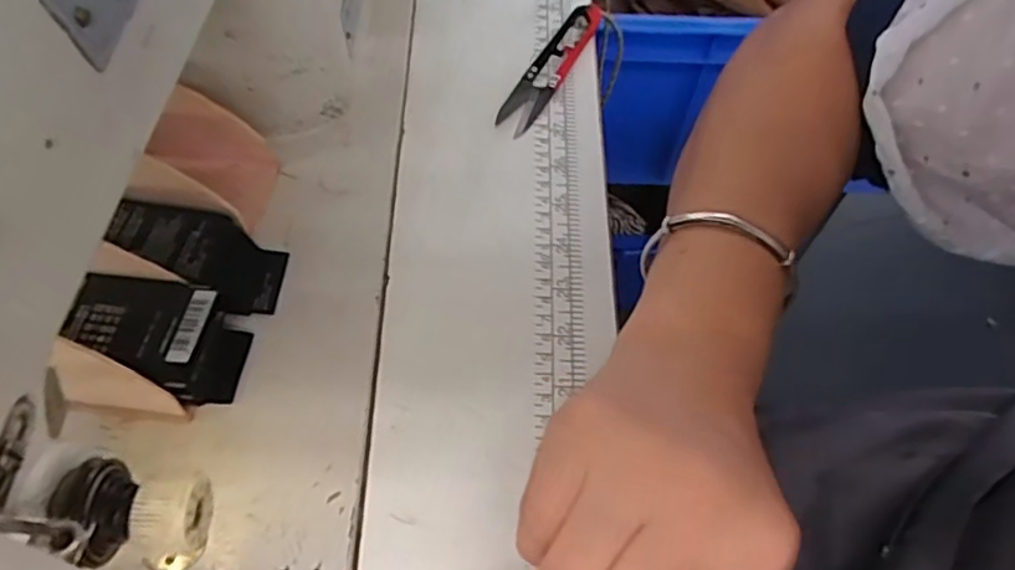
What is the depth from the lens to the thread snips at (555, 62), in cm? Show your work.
Edges: (586, 5), (498, 127)
Actual span across the view ≈ 8.9 cm
Span in the image = √((586 − 498)² + (127 − 5)²) = 150 px
Focal length ≈ 700 px
Depth = focal length × actual span / span in the image = 700 × 8.9 / 150 = 41.5 cm
